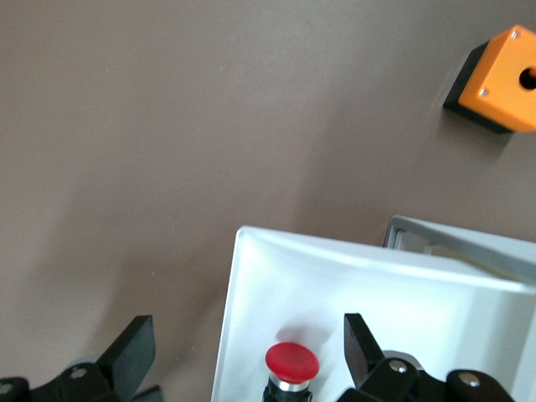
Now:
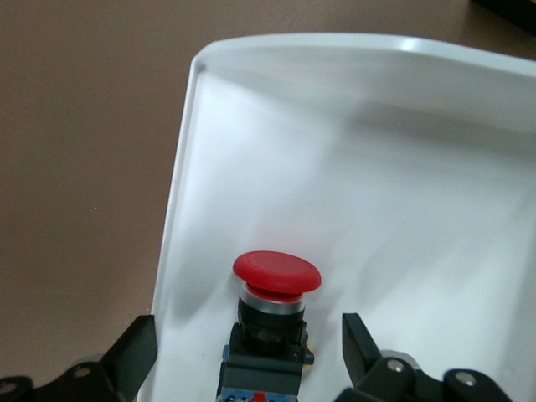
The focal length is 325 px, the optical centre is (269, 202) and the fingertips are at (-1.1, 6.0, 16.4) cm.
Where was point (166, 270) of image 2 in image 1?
[224, 360]
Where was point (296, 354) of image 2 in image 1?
out of view
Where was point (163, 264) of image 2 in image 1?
[220, 352]
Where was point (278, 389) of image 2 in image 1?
out of view
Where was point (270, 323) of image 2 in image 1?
[288, 396]
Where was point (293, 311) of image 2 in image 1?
[302, 388]
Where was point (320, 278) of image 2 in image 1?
[318, 365]
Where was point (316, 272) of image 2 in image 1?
[315, 362]
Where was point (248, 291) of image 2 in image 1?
[274, 375]
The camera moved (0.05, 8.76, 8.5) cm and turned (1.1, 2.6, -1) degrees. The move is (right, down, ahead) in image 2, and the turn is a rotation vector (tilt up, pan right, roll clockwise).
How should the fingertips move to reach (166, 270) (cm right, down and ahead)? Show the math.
Same point in image 1: (224, 360)
Lens distortion: small
Without the rotation = (224, 360) rotated by (-1.1, -2.6, 1) degrees = (205, 368)
Parallax in y = 368 - 270 = 98 px
Pixels from centre = 368 - 202 = 166 px
Depth = (focal length * move down - pixels from centre * move ahead) / parallax = (325 * 8.76 - 166 * 8.5) / 98 = (2847 - 1411) / 98 = 1436 / 98 = 14.7 cm
Right of the camera = (x - centre x) * depth / focal length = (166 - 269) * 14.7 / 325 = -4.7 cm
Down from the camera = (y - centre y) * depth / focal length = (270 - 202) * 14.7 / 325 = 3.1 cm
From the fingertips = (right, down, depth) - fingertips = (-4.7, 3.1, 14.7) - (-1.1, 6.0, 16.4) = (-3.6, -2.9, -1.7) cm
Between the fingers? no
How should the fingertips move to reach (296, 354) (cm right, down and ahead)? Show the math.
Same point in image 1: out of view, so can't triangulate
Depth by eye: about 14.8 cm
Right of the camera = (x - centre x) * depth / focal length = (296 - 269) * 14.8 / 325 = 1.2 cm
Down from the camera = (y - centre y) * depth / focal length = (354 - 202) * 14.8 / 325 = 6.9 cm
From the fingertips = (right, down, depth) - fingertips = (1.2, 6.9, 14.8) - (-1.1, 6.0, 16.4) = (2.3, 0.9, -1.6) cm
Between the fingers? maybe
